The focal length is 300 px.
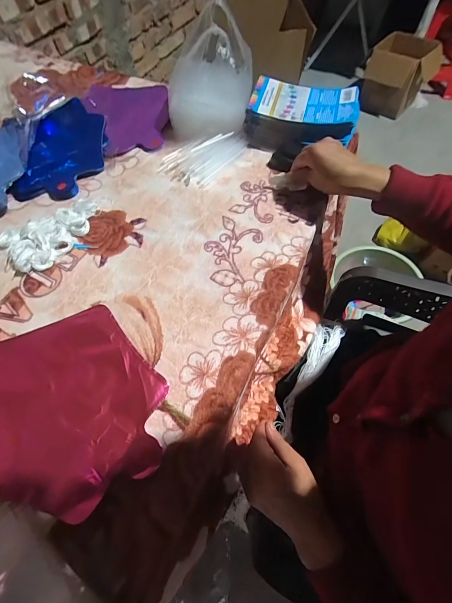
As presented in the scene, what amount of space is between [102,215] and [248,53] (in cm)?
38.2

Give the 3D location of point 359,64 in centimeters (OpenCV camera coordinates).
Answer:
(97.4, -172.8, 222.8)

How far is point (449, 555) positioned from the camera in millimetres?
262

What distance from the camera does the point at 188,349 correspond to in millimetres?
378

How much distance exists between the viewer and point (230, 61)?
471 mm

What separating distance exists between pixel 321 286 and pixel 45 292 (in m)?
0.499

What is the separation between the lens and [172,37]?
1.432 m

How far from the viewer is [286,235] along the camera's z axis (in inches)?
18.33

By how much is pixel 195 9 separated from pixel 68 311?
181.2cm

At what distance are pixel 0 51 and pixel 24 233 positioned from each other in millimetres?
643

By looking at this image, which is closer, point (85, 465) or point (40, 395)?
point (85, 465)

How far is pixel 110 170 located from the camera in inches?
21.71

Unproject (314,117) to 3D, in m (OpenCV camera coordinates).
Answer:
(0.155, -0.320, 0.529)

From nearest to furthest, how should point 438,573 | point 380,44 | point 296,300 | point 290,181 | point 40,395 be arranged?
1. point 438,573
2. point 40,395
3. point 290,181
4. point 296,300
5. point 380,44

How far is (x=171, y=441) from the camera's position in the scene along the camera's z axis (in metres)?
0.322

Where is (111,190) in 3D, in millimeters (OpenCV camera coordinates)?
(-200, -191, 525)

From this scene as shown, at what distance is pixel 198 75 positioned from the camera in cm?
49.8

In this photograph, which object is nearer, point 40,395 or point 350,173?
point 40,395

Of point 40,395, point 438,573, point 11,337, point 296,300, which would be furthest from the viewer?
point 296,300

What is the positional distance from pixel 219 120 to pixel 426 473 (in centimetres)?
60.5

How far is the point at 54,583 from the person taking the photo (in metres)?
0.258

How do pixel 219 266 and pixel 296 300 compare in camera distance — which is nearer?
pixel 219 266

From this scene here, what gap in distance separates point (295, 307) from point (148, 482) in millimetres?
385
